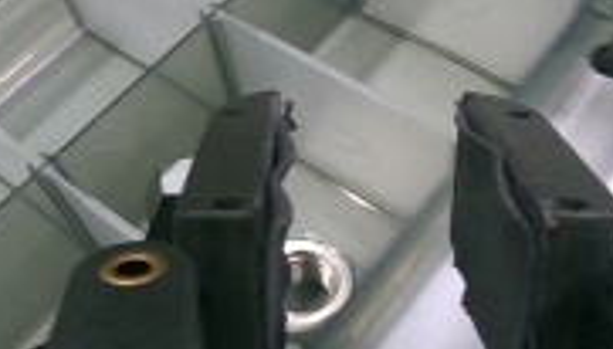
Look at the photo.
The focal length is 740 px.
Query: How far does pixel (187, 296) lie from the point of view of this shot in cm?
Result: 6.8
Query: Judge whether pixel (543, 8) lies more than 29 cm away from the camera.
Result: no
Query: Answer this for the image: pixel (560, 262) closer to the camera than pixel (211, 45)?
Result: yes
